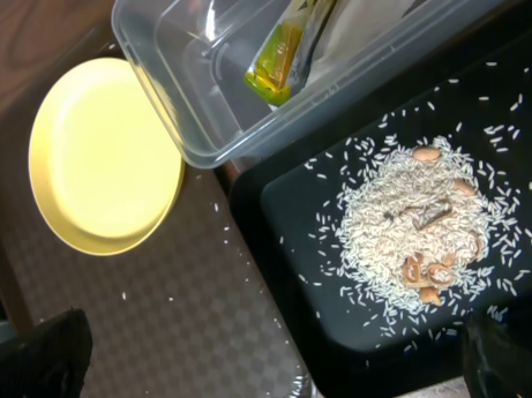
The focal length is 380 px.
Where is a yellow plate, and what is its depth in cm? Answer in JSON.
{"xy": [105, 157], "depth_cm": 37.1}
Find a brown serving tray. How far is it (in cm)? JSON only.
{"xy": [195, 355], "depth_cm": 34.2}
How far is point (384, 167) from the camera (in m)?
0.279
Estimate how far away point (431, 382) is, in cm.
24.2
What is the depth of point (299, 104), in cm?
21.1
